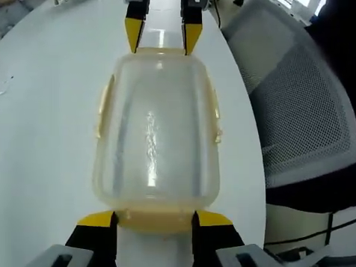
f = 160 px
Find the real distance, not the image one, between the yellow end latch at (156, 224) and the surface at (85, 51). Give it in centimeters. 37.2 cm
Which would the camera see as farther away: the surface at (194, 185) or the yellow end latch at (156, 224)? The surface at (194, 185)
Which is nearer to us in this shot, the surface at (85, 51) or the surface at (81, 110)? The surface at (81, 110)
